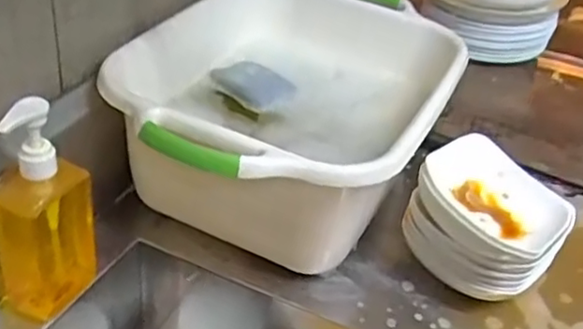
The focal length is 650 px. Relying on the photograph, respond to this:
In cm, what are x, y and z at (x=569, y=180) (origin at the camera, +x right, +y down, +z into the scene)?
(39.7, 2.3, 94.1)

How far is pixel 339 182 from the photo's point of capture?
584 mm

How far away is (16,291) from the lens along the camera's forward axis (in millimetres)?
623

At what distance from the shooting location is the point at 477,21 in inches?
44.98

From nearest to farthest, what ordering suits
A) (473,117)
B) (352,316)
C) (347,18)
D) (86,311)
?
1. (352,316)
2. (86,311)
3. (347,18)
4. (473,117)

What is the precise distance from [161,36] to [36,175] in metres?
0.288

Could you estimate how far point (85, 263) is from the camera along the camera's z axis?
2.196 ft

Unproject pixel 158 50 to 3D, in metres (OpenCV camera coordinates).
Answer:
(-0.160, -0.137, 0.776)

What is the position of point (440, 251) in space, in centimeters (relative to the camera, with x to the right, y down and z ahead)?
(16.1, 9.4, 70.7)

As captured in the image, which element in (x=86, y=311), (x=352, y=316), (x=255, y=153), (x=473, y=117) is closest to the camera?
(x=255, y=153)

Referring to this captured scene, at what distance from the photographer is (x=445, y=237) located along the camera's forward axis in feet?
2.277

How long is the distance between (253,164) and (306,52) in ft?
1.387

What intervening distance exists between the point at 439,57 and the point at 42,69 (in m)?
0.509

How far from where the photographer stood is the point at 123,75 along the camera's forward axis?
669mm

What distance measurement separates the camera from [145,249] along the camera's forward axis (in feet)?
2.482

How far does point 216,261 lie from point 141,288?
0.437 ft

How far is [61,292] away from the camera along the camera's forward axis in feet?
2.108

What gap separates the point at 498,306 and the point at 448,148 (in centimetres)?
18.2

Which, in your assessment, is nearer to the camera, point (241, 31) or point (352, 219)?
point (352, 219)

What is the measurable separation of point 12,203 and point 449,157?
462 millimetres

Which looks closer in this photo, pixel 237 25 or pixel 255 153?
pixel 255 153

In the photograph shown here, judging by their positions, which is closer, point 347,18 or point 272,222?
point 272,222

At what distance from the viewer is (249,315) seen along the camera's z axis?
0.796 m
